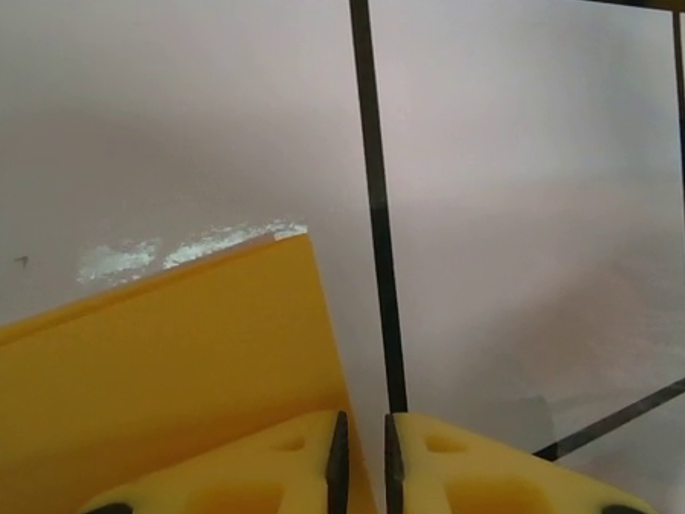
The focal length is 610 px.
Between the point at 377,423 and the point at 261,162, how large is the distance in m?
0.049

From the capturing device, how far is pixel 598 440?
0.462ft

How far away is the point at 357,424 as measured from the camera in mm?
105

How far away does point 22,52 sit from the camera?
0.075 meters

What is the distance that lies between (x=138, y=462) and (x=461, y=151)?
76mm

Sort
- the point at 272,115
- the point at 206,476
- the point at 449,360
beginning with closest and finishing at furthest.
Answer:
the point at 206,476 → the point at 272,115 → the point at 449,360

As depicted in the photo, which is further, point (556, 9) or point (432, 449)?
point (556, 9)

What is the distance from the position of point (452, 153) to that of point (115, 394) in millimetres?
70

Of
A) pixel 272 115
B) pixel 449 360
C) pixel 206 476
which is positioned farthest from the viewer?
pixel 449 360

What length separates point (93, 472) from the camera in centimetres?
8.2

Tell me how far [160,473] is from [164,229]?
0.032 m

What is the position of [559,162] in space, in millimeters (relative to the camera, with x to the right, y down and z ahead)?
(47, -21, 129)

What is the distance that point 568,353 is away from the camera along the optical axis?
133mm

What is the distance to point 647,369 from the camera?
0.150 metres

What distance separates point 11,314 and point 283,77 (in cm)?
5.1

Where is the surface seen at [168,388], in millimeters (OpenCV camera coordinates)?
(-24, 18, 87)

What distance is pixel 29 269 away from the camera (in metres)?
0.077

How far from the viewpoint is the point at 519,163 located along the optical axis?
0.400 ft

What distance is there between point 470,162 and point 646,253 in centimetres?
6.3

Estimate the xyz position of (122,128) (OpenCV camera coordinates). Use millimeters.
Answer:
(-30, -17, 82)

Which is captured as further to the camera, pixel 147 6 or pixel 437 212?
pixel 437 212

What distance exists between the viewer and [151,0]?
8.2cm

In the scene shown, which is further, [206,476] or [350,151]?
[350,151]
